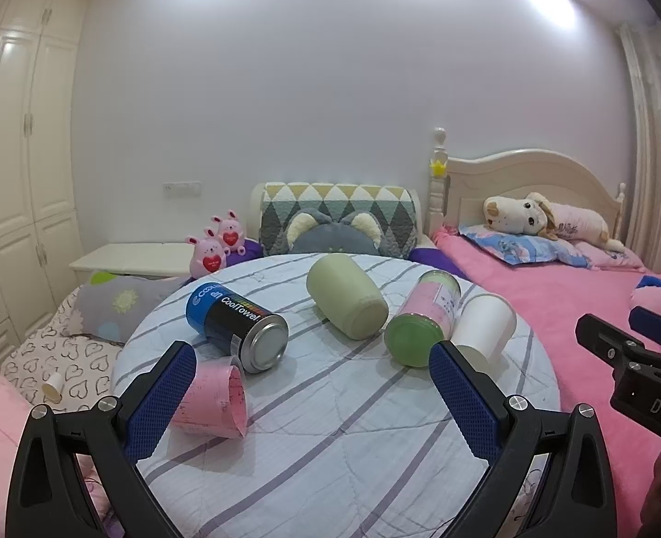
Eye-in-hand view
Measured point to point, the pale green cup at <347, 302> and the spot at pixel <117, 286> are 106.1 cm apart.
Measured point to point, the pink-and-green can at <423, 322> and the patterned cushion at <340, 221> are 85.3 cm apart.
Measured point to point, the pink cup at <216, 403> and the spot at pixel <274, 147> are 124.4 cm apart.
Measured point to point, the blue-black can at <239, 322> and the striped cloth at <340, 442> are 13.9 cm apart.
